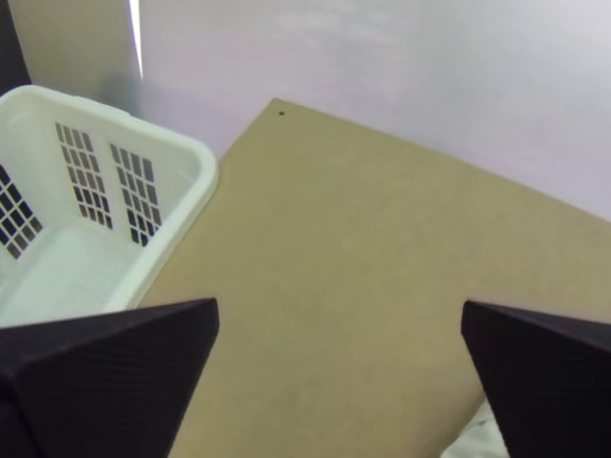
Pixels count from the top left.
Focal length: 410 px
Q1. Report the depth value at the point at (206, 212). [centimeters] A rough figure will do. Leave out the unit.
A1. 40

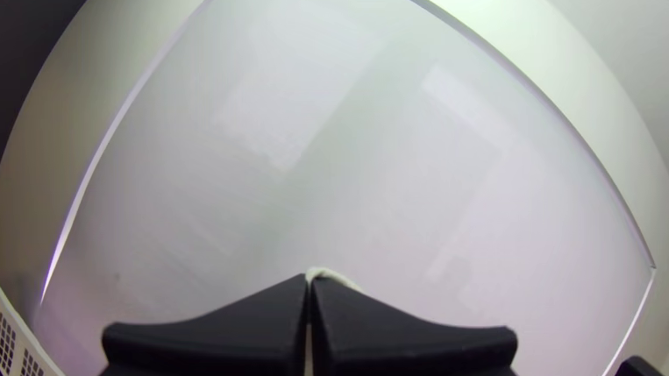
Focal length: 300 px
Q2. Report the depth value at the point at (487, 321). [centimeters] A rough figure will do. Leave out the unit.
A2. 63

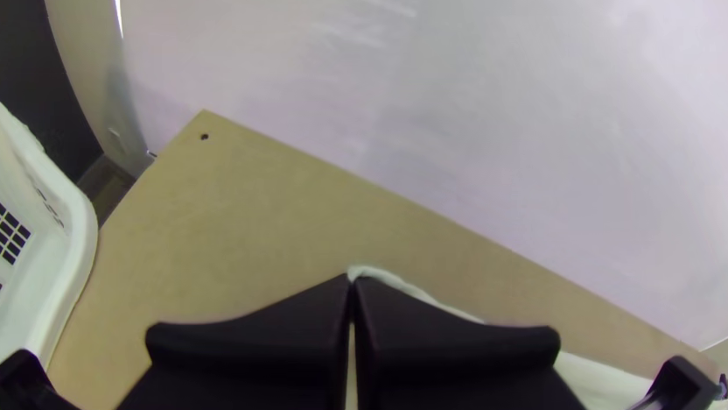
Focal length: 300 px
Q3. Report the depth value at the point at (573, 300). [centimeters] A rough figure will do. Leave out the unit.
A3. 22

